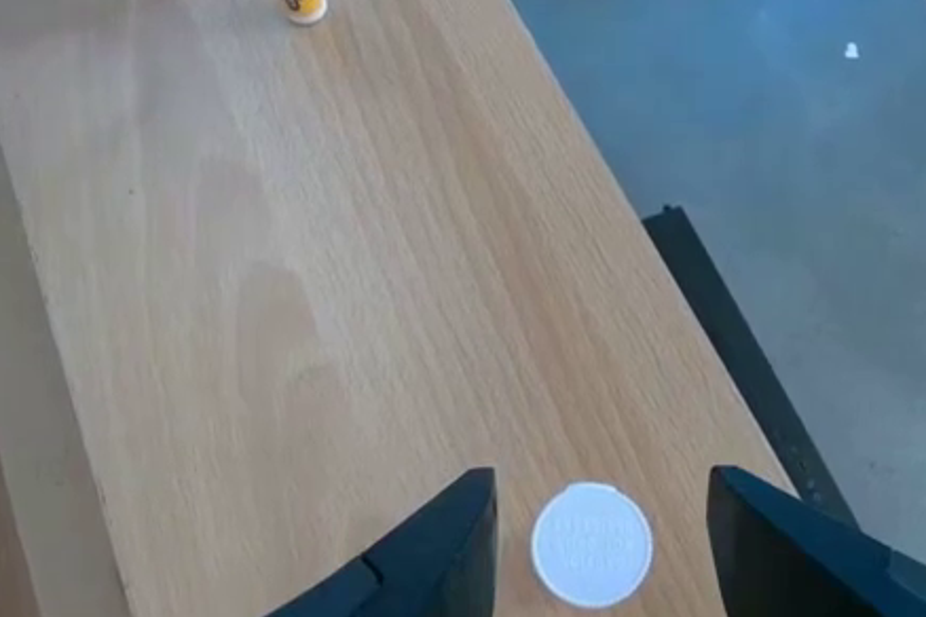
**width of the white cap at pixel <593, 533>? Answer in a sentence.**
My estimate is 0.025 m.

